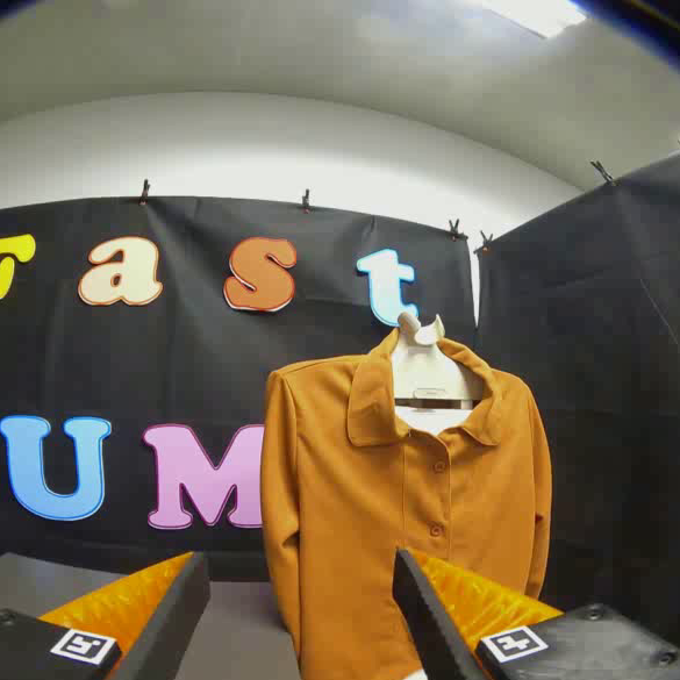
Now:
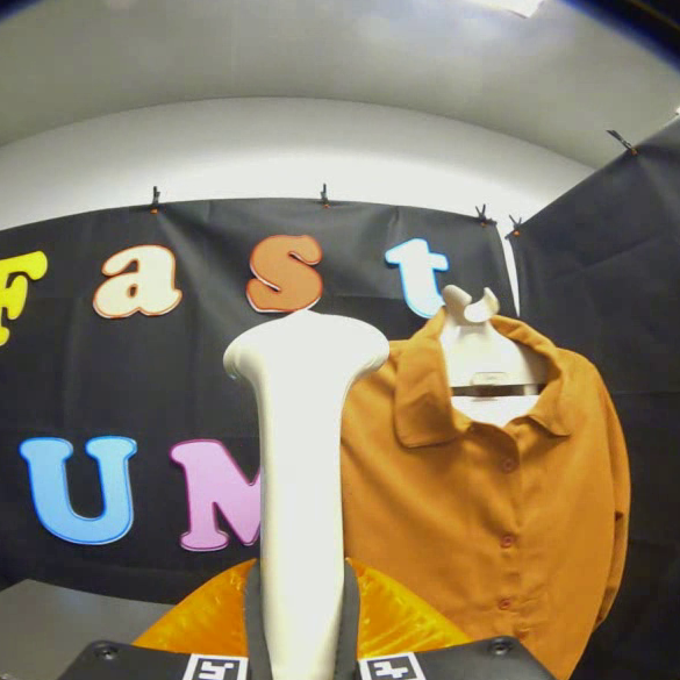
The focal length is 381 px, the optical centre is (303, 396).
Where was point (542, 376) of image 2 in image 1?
[477, 393]
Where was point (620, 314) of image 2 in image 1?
[572, 335]
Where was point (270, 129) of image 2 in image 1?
[263, 128]
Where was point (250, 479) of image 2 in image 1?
[215, 463]
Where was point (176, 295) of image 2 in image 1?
[157, 287]
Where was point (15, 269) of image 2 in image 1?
[4, 250]
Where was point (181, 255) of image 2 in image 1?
[165, 249]
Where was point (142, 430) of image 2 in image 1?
[117, 413]
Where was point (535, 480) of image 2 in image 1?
[462, 481]
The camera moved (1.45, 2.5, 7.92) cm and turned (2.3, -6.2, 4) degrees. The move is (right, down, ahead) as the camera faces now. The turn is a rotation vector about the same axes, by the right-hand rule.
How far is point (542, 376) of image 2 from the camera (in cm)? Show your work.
Same point in image 1: (477, 393)
Lens distortion: too large to triangulate
Estimated depth ≈ 39.2 cm
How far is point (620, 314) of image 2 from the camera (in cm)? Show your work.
Same point in image 1: (572, 335)
Lens distortion: too large to triangulate
Estimated depth ≈ 68.2 cm
